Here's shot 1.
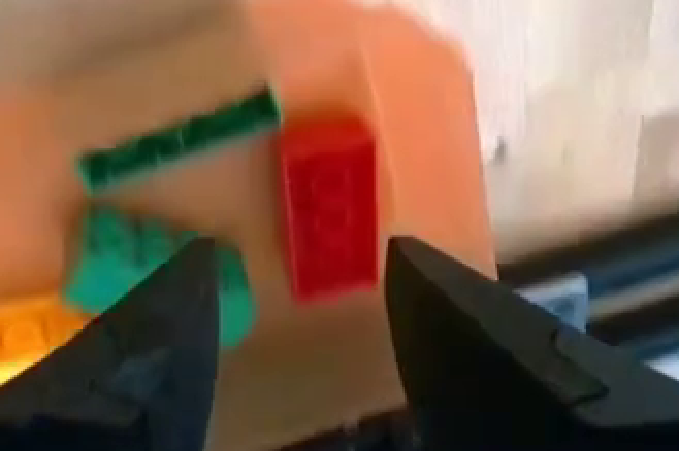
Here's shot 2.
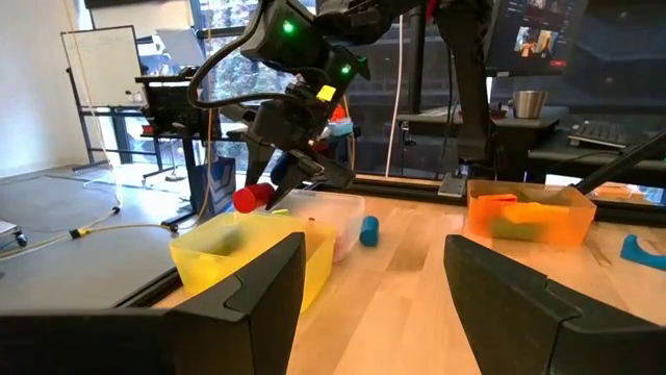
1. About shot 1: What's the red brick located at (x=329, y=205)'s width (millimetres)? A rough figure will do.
32
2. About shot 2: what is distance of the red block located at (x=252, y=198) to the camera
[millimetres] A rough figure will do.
394
